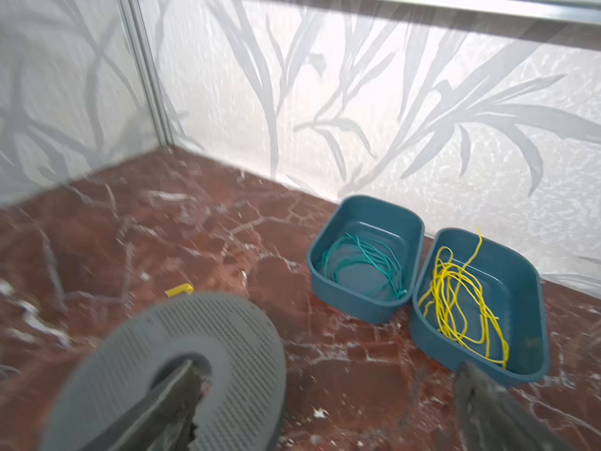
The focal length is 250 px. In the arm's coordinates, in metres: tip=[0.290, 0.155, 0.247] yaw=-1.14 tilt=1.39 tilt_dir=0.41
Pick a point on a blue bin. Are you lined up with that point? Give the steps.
Blue bin: at (523, 312)
Where the gripper would land if lowered straight down: below the picture
Error right in the picture ≈ 0.334 m
Error up in the picture ≈ 0.193 m
Picture right, in the arm's axes = (cos(yaw), sin(yaw)) = (cos(-1.14), sin(-1.14)) = (0.418, -0.909)
Picture up, in the arm's axes = (-sin(yaw), cos(yaw)) = (0.909, 0.418)
Move = error right × picture right + error up × picture up = 0.334 × (0.418, -0.909) + 0.193 × (0.909, 0.418) = (0.315, -0.223) m
Target = tip + move = (0.290, 0.155) + (0.315, -0.223) = (0.605, -0.068) m
Distance to move = √(0.315² + (-0.223)²) = 0.386 m
Lined up (within 0.02 m)? 0.386 ≥ 0.02, so no
